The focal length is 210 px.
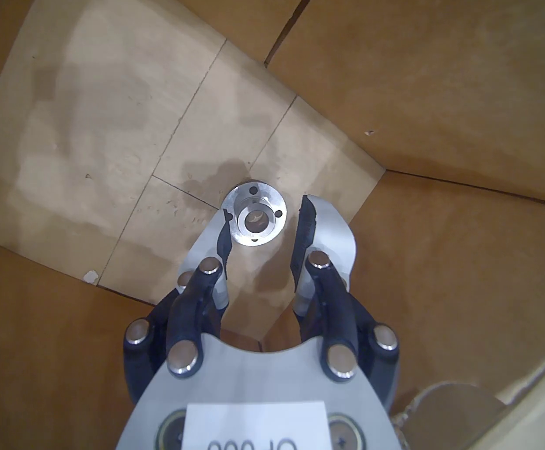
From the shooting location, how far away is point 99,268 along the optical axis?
0.555 ft

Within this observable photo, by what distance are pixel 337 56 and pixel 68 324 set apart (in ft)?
0.766

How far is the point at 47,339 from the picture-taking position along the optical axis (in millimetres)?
121

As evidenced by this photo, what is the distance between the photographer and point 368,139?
15.7 cm

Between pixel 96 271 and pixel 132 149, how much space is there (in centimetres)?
10.7

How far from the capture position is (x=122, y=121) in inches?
5.44

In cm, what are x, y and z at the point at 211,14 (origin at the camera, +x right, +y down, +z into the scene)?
(-3.8, -13.0, 11.6)

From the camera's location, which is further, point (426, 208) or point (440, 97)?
point (426, 208)

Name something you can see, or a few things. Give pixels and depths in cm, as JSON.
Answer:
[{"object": "small round metal flange", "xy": [255, 219], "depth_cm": 16.8}, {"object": "box floor", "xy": [126, 123], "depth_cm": 13.9}]

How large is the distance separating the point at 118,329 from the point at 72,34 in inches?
8.17

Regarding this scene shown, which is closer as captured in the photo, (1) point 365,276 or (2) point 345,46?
(2) point 345,46

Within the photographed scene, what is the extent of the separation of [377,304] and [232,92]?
18.5 centimetres

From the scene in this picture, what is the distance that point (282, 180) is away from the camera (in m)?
0.179

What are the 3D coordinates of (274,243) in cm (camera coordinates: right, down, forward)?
(0.0, 1.8, 19.9)

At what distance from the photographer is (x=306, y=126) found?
0.166 metres

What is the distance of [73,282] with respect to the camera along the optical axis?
0.163m

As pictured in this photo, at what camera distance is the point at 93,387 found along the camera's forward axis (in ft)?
0.383
